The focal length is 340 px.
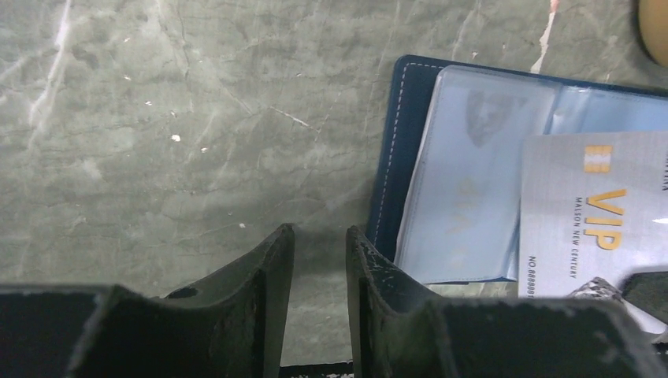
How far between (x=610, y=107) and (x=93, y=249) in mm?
232

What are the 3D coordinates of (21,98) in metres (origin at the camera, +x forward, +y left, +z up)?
(0.118, 0.109, 0.033)

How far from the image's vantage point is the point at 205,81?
0.126m

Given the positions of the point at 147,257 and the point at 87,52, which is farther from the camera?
the point at 147,257

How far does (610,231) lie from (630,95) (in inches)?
2.49

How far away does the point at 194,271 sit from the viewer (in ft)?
0.496

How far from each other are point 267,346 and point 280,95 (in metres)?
0.089

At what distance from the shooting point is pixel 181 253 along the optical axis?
14.7 cm

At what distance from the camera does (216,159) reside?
13.7cm

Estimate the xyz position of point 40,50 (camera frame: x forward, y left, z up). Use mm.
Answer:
(115, 100, 48)

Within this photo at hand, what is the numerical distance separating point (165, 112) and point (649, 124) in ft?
0.696

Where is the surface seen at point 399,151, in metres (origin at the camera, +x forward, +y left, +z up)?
(0.143, -0.028, 0.017)

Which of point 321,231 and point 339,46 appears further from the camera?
point 321,231

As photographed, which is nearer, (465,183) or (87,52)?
(87,52)

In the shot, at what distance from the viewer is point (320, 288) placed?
165 millimetres

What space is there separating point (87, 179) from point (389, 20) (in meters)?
0.132

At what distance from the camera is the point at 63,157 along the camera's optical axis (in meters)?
0.127

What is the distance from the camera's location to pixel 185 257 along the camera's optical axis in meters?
0.148

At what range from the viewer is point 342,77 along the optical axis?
134 mm

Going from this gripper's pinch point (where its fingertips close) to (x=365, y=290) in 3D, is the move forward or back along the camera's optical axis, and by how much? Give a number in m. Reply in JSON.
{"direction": "back", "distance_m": 0.068}

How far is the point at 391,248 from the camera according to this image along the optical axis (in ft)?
0.521

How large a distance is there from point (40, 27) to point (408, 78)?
0.130 meters

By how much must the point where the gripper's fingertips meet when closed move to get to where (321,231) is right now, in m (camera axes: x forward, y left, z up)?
(0.006, -0.001, -0.001)

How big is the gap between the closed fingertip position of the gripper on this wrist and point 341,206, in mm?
15

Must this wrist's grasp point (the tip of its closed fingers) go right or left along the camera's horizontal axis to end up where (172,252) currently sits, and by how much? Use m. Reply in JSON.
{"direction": "left", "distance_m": 0.063}
